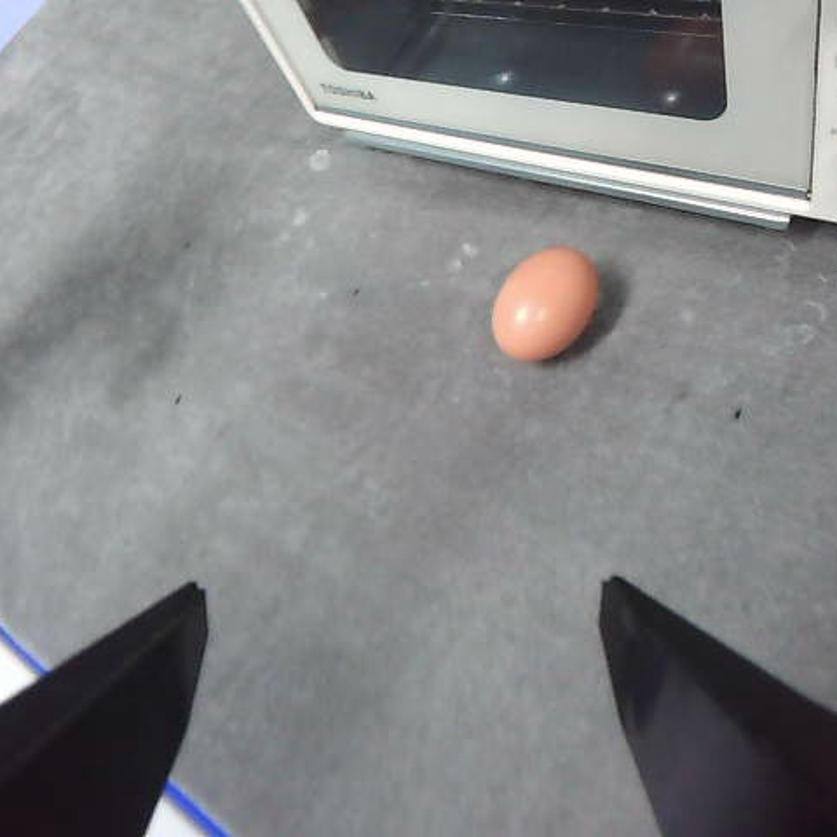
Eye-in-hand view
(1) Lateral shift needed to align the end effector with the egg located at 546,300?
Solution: 64 mm right
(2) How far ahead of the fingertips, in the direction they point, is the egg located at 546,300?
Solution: about 245 mm
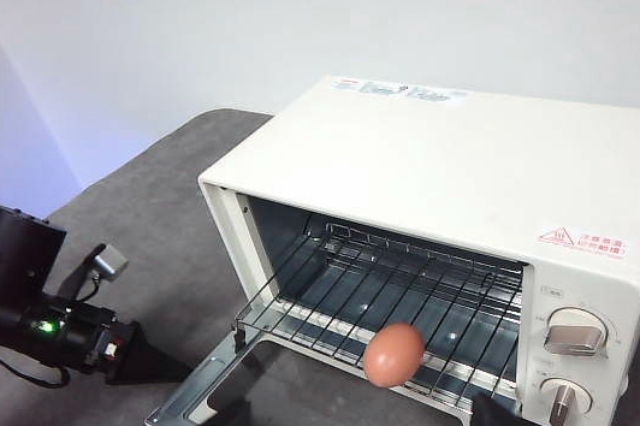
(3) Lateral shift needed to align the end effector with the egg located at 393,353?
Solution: 28 mm right
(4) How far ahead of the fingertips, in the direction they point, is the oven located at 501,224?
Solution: about 249 mm
